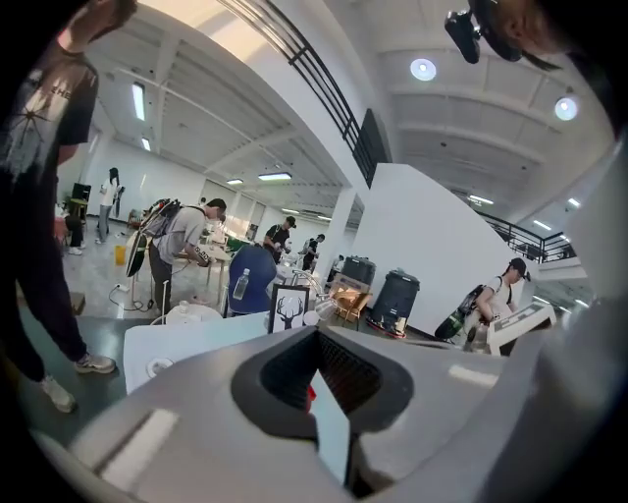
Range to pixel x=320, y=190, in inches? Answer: 141.1 inches.
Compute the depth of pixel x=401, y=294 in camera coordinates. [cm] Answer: 210.7 centimeters.
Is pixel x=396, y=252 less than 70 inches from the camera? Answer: No.
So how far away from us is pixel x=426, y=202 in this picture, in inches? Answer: 102.8 inches.
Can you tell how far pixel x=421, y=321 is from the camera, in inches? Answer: 95.3 inches.
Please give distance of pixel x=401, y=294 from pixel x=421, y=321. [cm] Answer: 107.5 centimeters.
